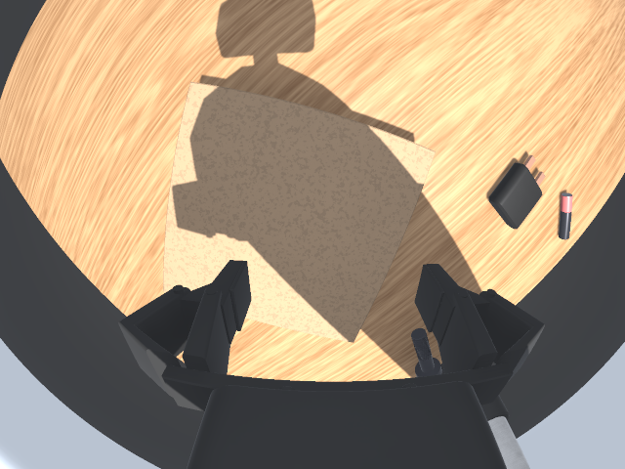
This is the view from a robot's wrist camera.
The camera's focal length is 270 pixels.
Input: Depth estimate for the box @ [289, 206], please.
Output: around 17.4 centimetres
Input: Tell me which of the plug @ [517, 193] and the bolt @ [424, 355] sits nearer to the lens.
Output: the plug
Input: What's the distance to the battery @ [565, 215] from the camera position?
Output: around 20.3 centimetres
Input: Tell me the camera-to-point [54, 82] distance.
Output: around 16.4 centimetres
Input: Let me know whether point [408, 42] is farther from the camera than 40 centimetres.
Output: nope
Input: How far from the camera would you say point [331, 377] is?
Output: around 28.8 centimetres
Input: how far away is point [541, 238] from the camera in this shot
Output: around 22.5 centimetres
